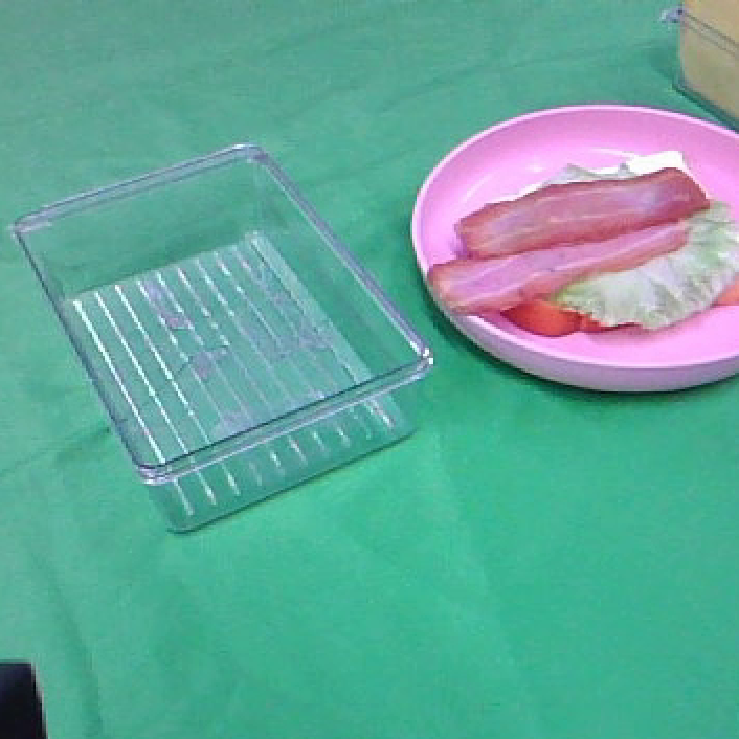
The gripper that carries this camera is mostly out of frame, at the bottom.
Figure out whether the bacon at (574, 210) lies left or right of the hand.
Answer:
right
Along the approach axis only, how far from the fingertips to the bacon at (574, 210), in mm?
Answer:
~433 mm
